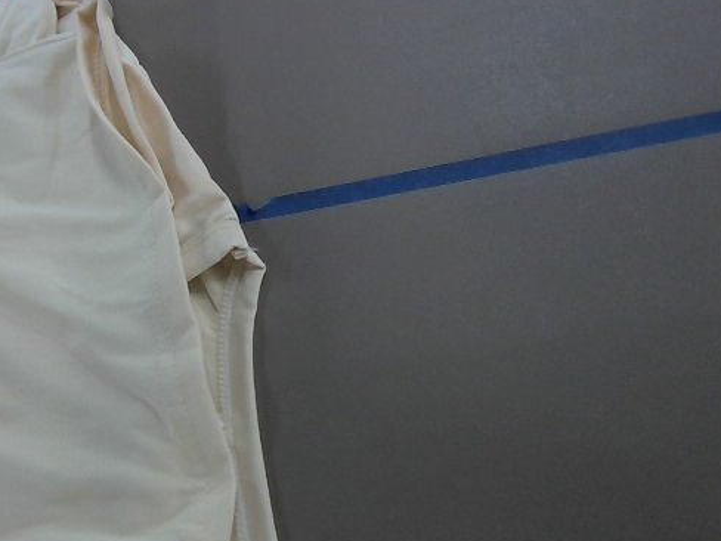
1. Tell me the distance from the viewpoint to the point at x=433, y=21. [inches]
approx. 13 inches
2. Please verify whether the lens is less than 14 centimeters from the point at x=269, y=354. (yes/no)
no
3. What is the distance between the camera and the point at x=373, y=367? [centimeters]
approx. 29 centimeters
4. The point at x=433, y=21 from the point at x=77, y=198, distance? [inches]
approx. 8 inches
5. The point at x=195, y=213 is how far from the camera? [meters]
approx. 0.32 meters
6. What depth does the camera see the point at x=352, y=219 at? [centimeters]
approx. 31 centimeters
